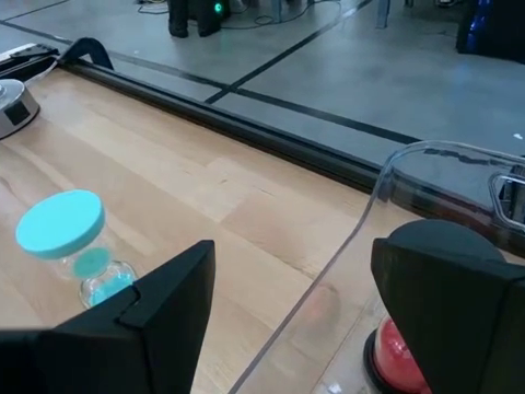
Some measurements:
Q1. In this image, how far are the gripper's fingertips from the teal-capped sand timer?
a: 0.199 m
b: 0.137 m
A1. b

